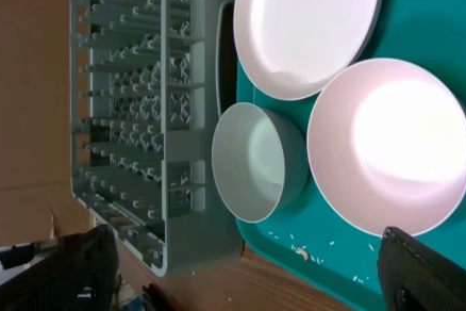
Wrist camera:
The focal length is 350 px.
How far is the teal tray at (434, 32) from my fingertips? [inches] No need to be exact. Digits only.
9
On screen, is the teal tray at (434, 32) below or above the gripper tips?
above
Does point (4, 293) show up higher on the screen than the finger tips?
no
